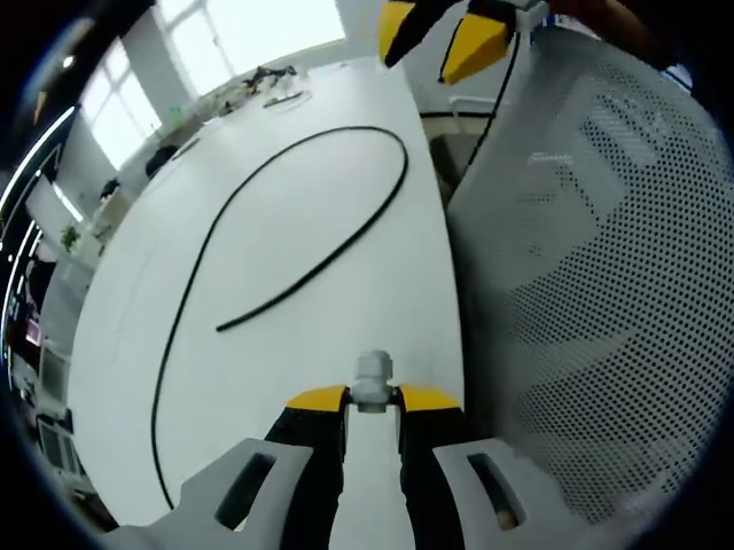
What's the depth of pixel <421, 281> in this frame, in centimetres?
21.5 cm
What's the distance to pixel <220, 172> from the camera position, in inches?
17.6 in
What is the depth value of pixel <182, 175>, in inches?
21.4 in
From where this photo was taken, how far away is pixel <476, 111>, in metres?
1.430 m
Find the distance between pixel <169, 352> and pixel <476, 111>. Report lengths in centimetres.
214.2 cm
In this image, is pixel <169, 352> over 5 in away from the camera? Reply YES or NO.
YES
